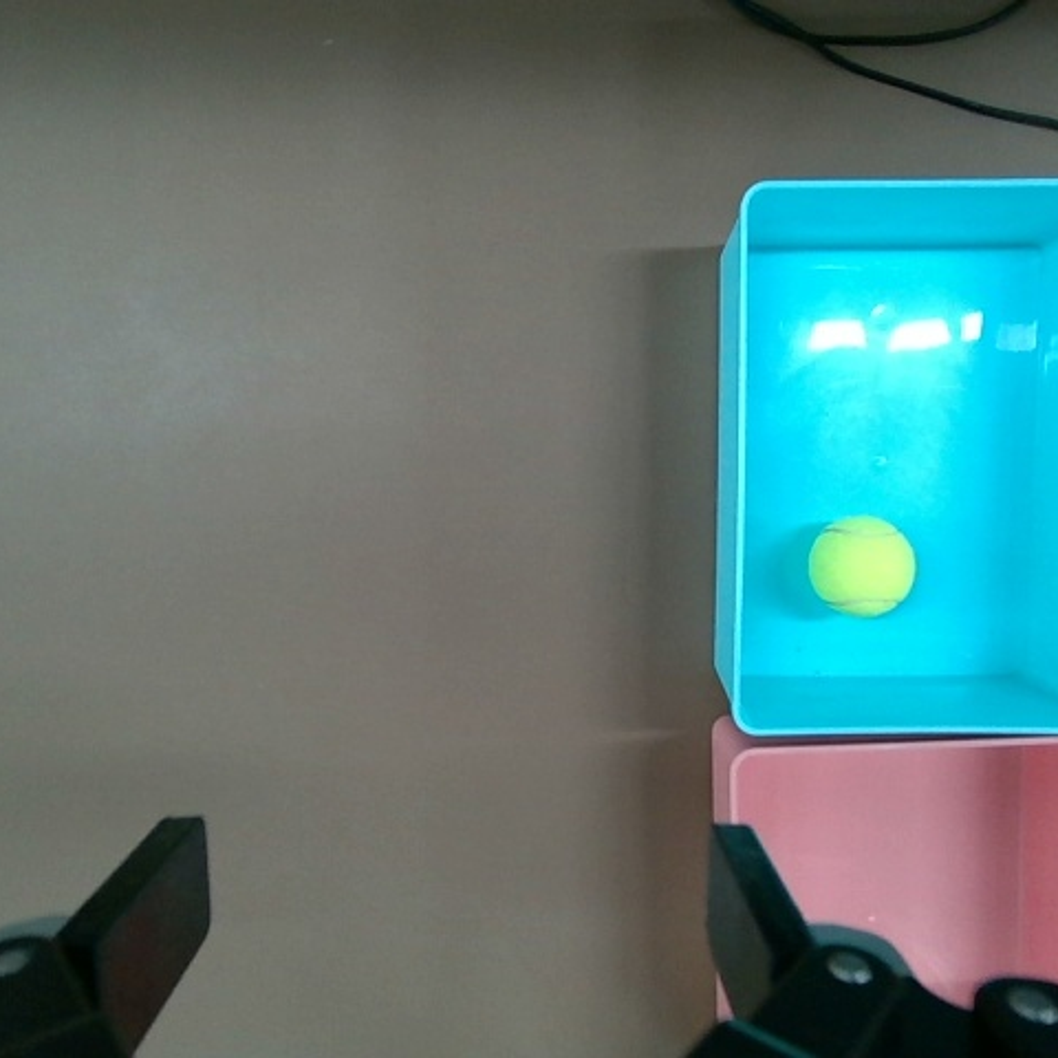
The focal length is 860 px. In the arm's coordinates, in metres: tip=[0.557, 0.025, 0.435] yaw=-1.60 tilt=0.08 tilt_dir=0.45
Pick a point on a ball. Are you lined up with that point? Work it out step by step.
Ball: pixel (862, 565)
Where the gripper would land: (522, 586)
Offset right in the picture ≈ 0.216 m
Offset up in the picture ≈ 0.018 m
Picture right, in the arm's axes = (cos(yaw), sin(yaw)) = (cos(-1.60), sin(-1.60)) = (-0.029, -1.000)
Picture up, in the arm's axes = (-sin(yaw), cos(yaw)) = (1.000, -0.029)
Move = offset right × picture right + offset up × picture up = 0.216 × (-0.029, -1.000) + 0.018 × (1.000, -0.029) = (0.012, -0.217) m
New position = tip + move = (0.557, 0.025) + (0.012, -0.217) = (0.569, -0.192) m
Distance to move = √(0.012² + (-0.217)²) = 0.217 m
Lined up (within 0.02 m)? 0.217 ≥ 0.02, so no
